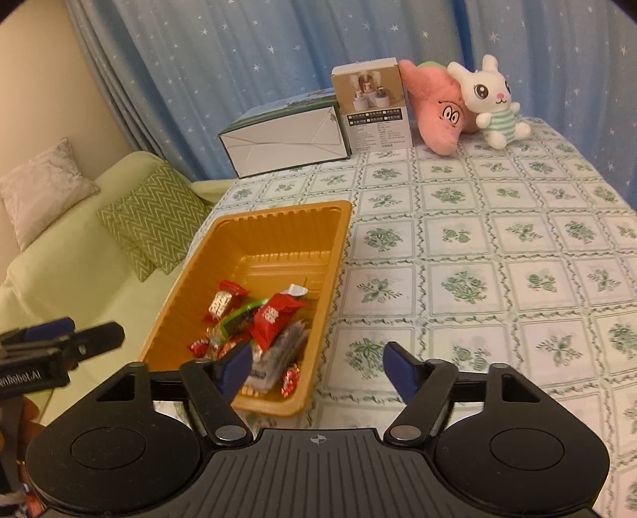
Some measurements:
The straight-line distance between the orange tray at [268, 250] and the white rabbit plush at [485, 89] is 49.5 centimeters.
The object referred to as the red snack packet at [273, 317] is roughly 6.2 centimeters long.
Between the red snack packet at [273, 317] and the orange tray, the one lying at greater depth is the orange tray.
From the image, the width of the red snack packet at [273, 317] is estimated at 3.4 centimeters.
